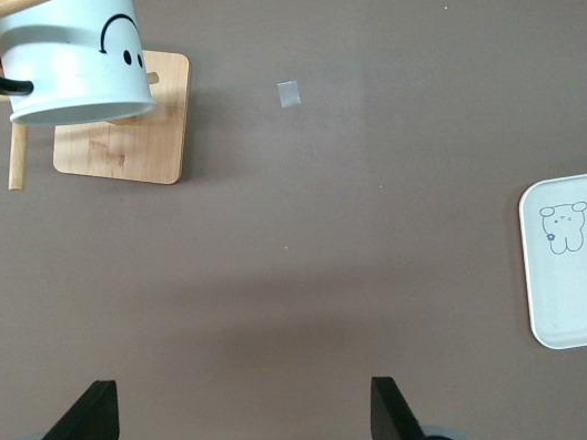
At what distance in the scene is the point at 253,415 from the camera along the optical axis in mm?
566

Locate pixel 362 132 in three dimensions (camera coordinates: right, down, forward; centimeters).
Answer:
(8.5, -10.9, 54.2)

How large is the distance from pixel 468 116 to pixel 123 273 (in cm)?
48.1

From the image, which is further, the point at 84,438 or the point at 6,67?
the point at 6,67

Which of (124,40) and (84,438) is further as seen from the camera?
(124,40)

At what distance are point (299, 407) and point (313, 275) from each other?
7.06 inches

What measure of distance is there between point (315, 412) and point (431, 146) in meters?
0.377

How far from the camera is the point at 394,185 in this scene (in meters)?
0.548

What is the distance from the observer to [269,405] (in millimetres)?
566

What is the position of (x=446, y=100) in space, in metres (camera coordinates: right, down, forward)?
(0.189, -0.148, 0.541)

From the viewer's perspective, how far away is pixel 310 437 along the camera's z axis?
1.871 feet

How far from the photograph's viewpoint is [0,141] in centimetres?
53.3

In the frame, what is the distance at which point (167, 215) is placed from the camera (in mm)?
545

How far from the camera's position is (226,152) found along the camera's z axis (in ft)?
1.774

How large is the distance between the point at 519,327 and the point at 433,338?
113 mm

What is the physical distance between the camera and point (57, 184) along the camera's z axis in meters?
0.539

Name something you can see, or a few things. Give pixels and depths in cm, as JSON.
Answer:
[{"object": "cup", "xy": [72, 50], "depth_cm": 25.1}]

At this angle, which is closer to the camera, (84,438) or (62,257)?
(84,438)
